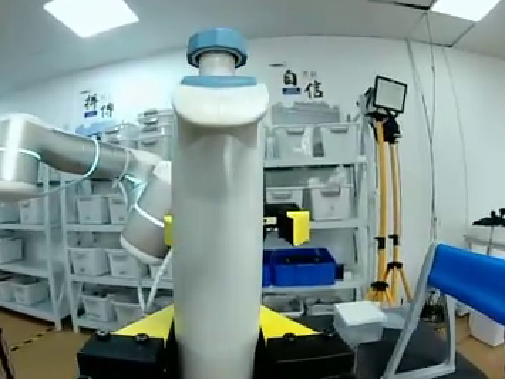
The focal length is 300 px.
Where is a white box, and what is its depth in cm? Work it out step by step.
Position in the image: (330, 200)
Edge pixels: (330, 184), (330, 220)
Apparent size = 220 - 184 = 36 px
True size: about 23.2 cm
Distance from the camera = focal length * true size / apparent size = 300 * 23.2 / 36 = 193.3 cm
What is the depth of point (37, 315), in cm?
234.1
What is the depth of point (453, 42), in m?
2.052
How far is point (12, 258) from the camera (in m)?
2.615
